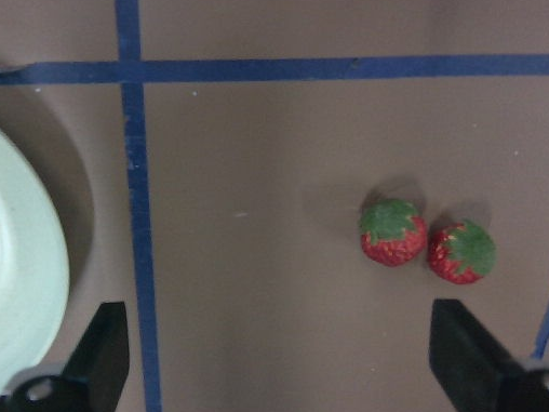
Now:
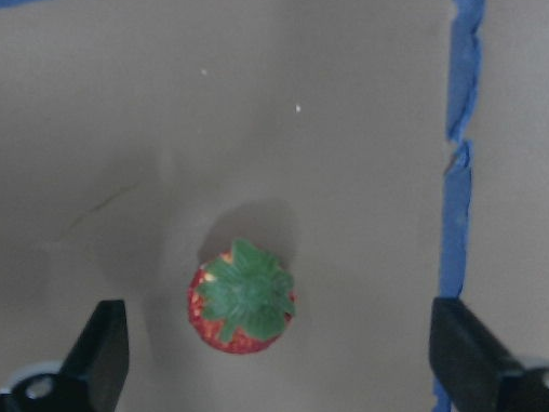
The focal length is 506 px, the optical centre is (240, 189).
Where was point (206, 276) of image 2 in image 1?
[449, 236]
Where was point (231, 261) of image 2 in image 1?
[465, 230]
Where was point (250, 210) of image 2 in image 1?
[468, 204]
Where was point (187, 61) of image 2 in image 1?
[466, 117]
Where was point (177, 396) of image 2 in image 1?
[386, 313]
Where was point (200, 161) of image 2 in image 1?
[452, 172]
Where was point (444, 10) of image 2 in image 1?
out of view
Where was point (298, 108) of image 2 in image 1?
[513, 151]
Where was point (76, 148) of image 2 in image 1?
[392, 155]
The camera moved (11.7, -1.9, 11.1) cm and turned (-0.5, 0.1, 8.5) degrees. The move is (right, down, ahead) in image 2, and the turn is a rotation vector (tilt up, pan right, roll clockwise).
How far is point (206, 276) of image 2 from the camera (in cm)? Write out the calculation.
In image 1: (449, 236)
Lens distortion: small
With the camera's turn undone = (449, 236) rotated by (0.5, -0.1, -8.5) degrees = (452, 200)
Shift in x = 452 − 206 = 246 px
Pixels from centre = 452 − 240 = 212 px
Depth = (focal length × move right − pixels from centre × move ahead) ÷ shift = (506 × 11.7 − 212 × 11.1) ÷ 246 = (5920.2 − 2353.2) ÷ 246 = 3567 ÷ 246 = 14.5 cm
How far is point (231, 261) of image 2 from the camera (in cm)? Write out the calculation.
In image 1: (465, 230)
Lens distortion: small
With the camera's turn undone = (465, 230) rotated by (0.5, -0.1, -8.5) degrees = (467, 192)
Shift in x = 467 − 231 = 236 px
Pixels from centre = 467 − 240 = 227 px
Depth = (focal length × move right − pixels from centre × move ahead) ÷ shift = (506 × 11.7 − 227 × 11.1) ÷ 236 = (5920.2 − 2519.7) ÷ 236 = 3400.5 ÷ 236 = 14.4 cm
